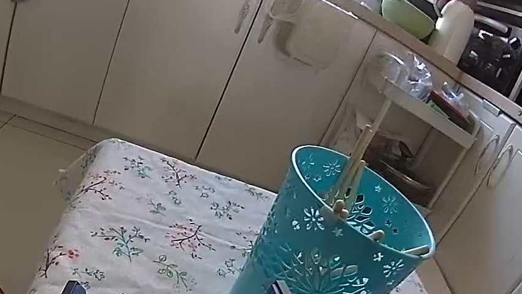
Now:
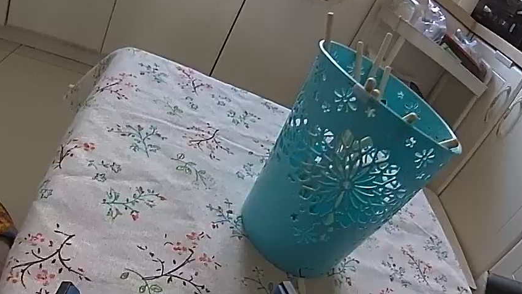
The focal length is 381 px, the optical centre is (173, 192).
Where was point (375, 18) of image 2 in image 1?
[362, 80]
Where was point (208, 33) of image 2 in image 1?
[197, 105]
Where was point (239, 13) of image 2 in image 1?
[228, 84]
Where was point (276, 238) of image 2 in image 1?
out of view
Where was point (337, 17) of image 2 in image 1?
[324, 82]
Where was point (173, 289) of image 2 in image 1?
out of view
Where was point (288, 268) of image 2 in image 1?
out of view
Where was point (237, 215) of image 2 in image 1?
out of view
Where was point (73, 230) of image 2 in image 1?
out of view
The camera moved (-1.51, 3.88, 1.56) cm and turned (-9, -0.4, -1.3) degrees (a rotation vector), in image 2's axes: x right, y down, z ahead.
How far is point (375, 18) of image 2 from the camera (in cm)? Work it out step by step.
Match in image 1: (362, 80)
Lens distortion: too large to triangulate
Depth ≈ 97.6 cm
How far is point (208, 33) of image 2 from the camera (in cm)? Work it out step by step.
Match in image 1: (197, 105)
Lens distortion: too large to triangulate
Depth ≈ 112.0 cm
